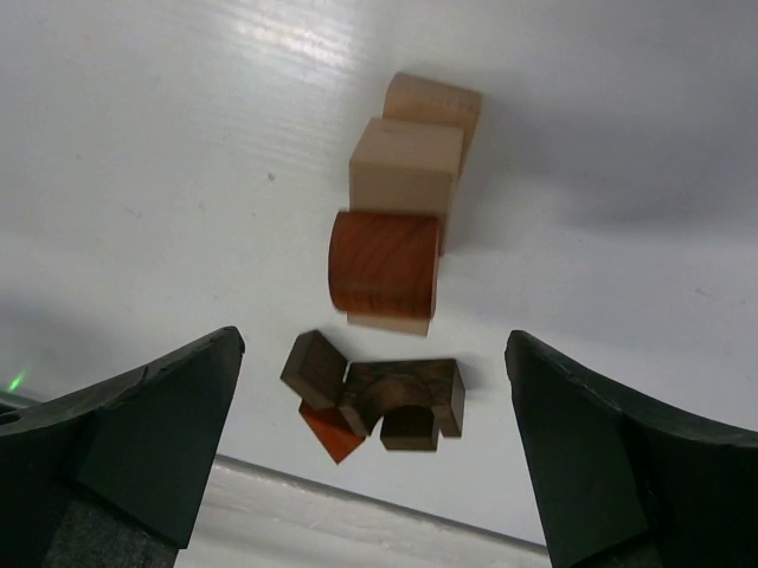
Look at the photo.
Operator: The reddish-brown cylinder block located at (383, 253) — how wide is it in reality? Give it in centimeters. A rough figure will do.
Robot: 3
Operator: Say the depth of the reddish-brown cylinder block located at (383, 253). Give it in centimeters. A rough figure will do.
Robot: 13
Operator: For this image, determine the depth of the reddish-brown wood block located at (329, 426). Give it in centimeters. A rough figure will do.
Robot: 26
